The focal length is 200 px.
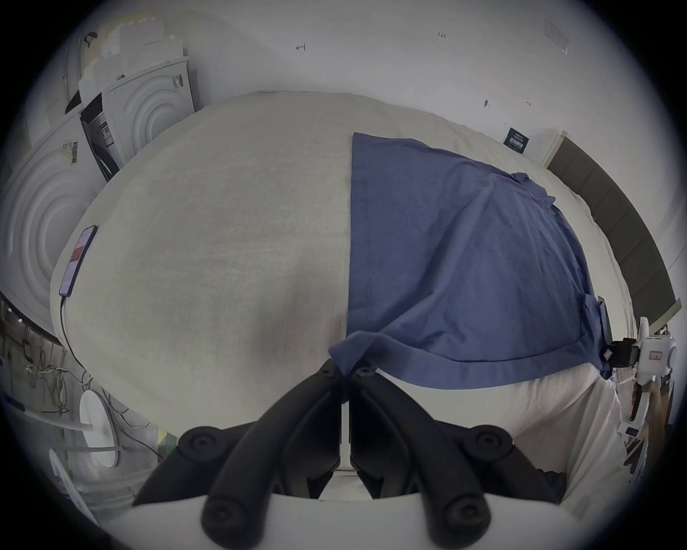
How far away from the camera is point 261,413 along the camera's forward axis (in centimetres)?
12.8

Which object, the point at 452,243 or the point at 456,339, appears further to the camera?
the point at 452,243

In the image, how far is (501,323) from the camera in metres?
0.160

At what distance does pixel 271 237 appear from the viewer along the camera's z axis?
0.210m

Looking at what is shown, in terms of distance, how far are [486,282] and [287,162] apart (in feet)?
1.112

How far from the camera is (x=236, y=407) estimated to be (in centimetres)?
12.7

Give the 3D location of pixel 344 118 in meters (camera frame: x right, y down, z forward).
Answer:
(0.003, -0.421, 0.439)

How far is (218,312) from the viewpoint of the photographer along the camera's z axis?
0.164m

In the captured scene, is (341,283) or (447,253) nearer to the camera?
(341,283)

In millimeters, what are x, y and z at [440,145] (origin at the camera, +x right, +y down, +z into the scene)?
(246, -332, 414)

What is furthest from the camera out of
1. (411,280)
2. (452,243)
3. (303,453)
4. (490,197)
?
(490,197)

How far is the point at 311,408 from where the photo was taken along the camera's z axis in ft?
0.219

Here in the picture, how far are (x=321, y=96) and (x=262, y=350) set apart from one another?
90.9cm

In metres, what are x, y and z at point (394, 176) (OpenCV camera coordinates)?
(0.079, -0.155, 0.288)

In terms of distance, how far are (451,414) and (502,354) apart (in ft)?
0.244

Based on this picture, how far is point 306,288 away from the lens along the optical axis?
0.607 feet

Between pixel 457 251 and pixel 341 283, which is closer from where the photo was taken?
pixel 341 283

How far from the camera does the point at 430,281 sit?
0.196 metres

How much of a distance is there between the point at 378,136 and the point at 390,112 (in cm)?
34.0

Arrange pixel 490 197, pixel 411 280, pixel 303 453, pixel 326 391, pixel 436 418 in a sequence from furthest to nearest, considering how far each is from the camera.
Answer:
pixel 490 197
pixel 411 280
pixel 436 418
pixel 326 391
pixel 303 453

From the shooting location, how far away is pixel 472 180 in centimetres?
31.1

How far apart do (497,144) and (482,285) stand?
98.8 cm

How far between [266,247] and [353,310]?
4.39 inches
